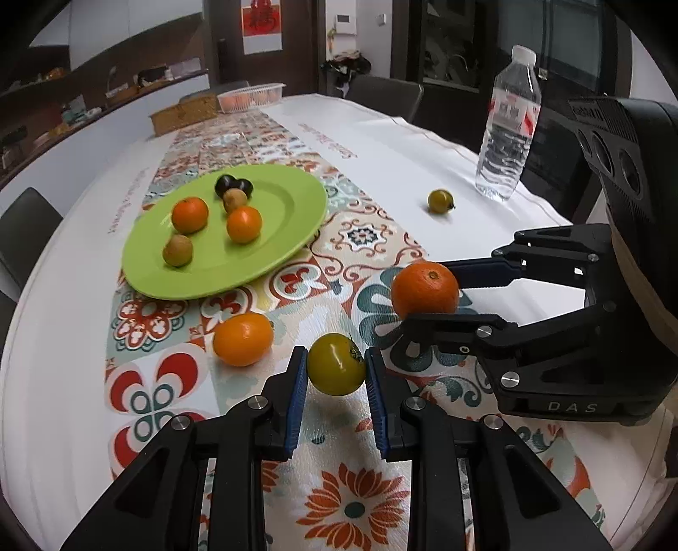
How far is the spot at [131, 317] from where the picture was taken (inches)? Depth: 7 in.
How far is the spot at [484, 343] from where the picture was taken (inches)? Depth: 4 in.
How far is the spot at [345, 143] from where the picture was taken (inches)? Depth: 16 in.
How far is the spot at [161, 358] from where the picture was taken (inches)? Depth: 6 in.
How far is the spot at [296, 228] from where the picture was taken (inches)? Depth: 8 in.
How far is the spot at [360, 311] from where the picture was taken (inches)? Depth: 7 in.
